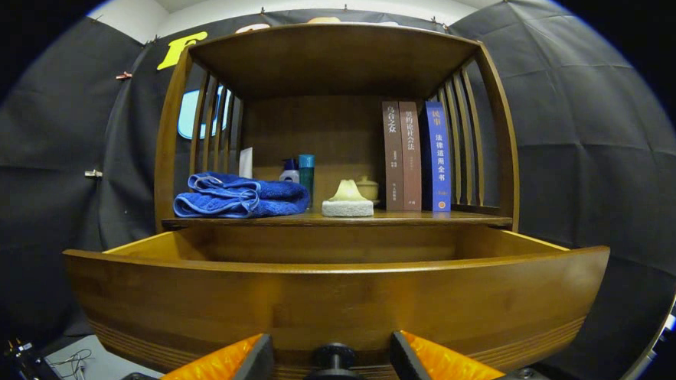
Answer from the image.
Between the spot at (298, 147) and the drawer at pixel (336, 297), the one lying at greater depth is the spot at (298, 147).
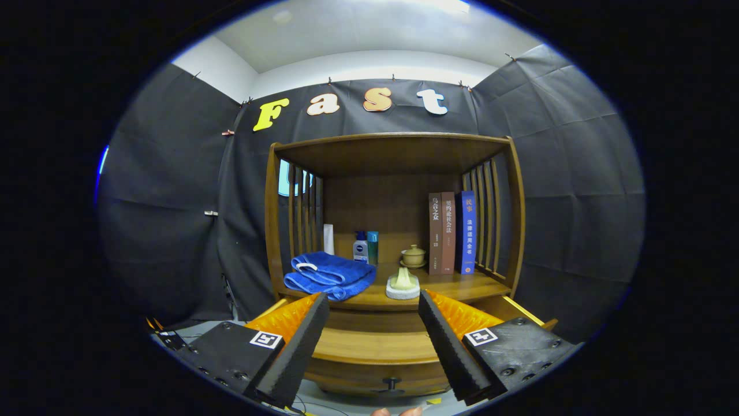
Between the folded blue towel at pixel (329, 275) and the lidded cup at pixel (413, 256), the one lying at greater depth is the lidded cup.
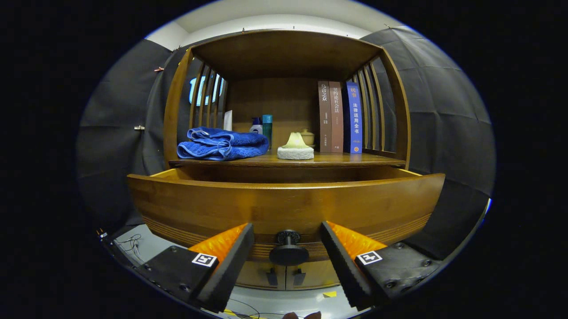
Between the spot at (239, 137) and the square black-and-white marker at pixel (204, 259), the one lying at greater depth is the spot at (239, 137).
